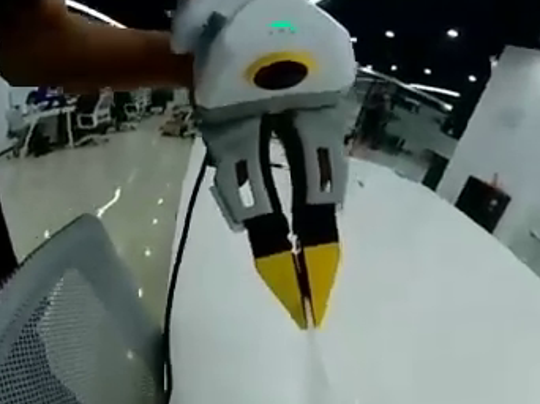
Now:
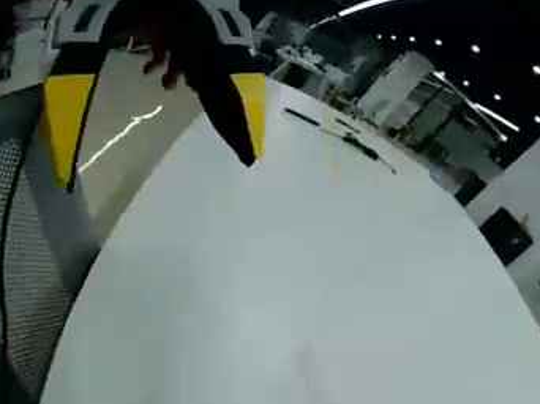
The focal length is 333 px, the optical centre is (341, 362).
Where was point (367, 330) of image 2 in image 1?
[386, 331]
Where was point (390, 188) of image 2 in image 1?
[363, 198]
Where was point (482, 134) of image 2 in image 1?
[427, 111]
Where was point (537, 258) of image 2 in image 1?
[519, 212]
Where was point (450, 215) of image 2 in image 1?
[424, 202]
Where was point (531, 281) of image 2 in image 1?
[521, 236]
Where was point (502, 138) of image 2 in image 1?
[447, 107]
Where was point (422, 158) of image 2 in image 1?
[381, 155]
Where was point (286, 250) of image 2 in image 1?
hidden
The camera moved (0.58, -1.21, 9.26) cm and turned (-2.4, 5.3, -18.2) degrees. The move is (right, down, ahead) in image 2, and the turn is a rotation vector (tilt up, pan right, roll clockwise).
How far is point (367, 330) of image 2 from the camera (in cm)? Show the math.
In image 1: (386, 331)
Lens distortion: small
With the camera's turn undone = (386, 331) rotated by (2.4, -5.3, 18.2) degrees = (365, 328)
Disparity in x = 365 − 367 = -2 px, too small to triangulate
Depth by eye ≈ 38.6 cm
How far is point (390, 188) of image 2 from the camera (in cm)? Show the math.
In image 1: (363, 198)
Lens distortion: too large to triangulate
Depth by eye ≈ 81.2 cm
